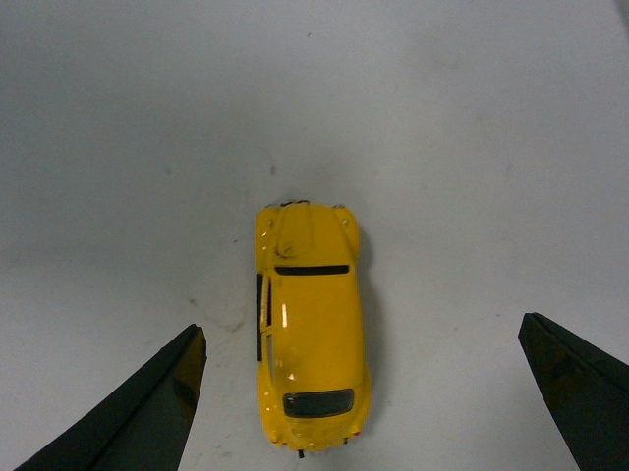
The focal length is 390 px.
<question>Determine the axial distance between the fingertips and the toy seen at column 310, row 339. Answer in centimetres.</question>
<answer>2.9 cm.</answer>
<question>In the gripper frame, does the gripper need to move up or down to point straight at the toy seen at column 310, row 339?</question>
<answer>Down.</answer>
